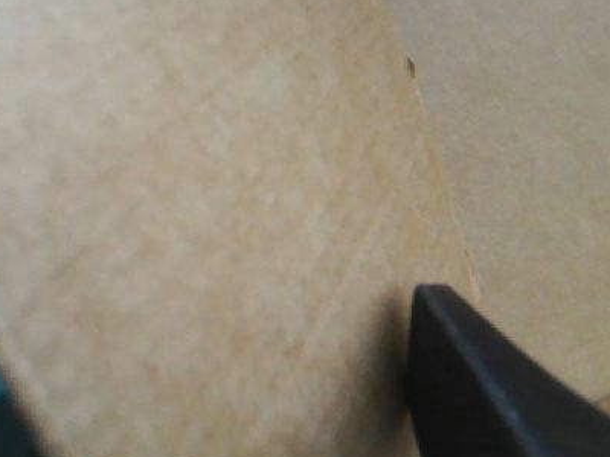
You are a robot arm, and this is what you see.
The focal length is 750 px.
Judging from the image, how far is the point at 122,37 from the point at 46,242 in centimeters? 2.4
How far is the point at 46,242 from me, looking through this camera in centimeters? 6.1
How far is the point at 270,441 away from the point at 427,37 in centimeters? 12.3
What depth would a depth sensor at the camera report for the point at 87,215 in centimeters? 6.5
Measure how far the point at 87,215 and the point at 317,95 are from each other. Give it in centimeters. 6.0
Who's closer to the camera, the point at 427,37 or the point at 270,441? point at 270,441
